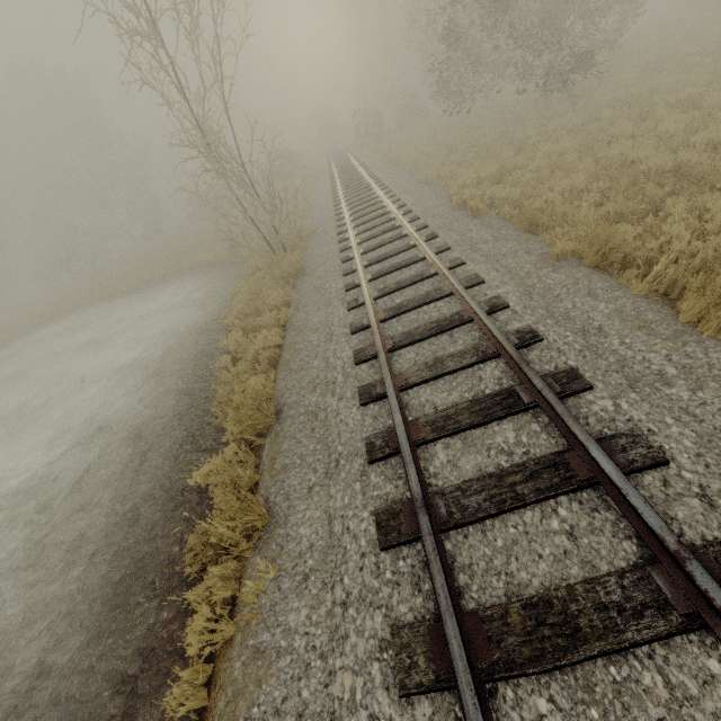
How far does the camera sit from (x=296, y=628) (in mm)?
3160

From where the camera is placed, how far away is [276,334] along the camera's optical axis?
8.52 m

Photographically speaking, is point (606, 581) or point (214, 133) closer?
point (606, 581)

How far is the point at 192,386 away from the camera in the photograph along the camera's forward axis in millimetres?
9125

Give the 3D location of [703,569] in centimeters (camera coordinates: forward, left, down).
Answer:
(218, -207, 126)

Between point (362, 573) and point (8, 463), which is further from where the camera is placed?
point (8, 463)

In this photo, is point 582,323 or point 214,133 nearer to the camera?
point 582,323

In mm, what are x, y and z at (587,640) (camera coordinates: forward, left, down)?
(2260, -1423, 1755)

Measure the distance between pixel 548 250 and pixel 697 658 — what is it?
238 inches

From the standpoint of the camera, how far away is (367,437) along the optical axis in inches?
171

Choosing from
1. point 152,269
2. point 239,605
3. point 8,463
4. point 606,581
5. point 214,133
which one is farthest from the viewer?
point 152,269

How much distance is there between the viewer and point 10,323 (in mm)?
30922

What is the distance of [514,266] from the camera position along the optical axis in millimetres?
6578

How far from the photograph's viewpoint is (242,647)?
3289 mm

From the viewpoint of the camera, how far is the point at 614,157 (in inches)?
363

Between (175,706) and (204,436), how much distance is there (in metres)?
4.27

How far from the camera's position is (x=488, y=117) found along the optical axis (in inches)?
844

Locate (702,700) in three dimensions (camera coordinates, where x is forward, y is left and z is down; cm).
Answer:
(195, -185, 184)

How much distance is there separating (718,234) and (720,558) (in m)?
5.96

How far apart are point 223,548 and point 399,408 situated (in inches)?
116

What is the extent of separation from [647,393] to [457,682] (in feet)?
10.0

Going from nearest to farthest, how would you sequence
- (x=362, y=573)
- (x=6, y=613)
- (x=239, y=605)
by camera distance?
1. (x=362, y=573)
2. (x=239, y=605)
3. (x=6, y=613)

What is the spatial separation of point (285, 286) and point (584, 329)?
8.84m
